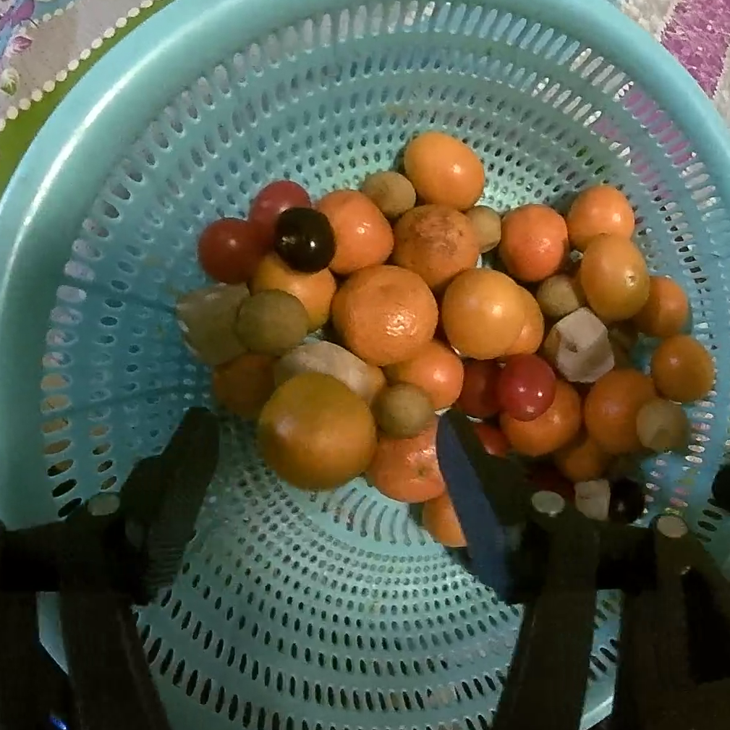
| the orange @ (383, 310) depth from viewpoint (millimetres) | 173 |
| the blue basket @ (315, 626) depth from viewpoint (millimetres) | 182 |
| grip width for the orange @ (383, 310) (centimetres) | 4.0 |
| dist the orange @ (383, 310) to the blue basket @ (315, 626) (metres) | 0.163 |
